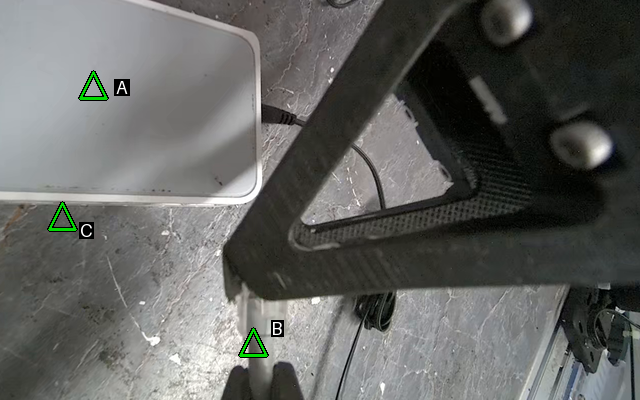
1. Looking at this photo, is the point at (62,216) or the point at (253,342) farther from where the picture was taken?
The point at (62,216) is deeper.
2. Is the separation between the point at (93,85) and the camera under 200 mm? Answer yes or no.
Yes.
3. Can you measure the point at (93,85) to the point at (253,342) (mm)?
Close to 91 mm.
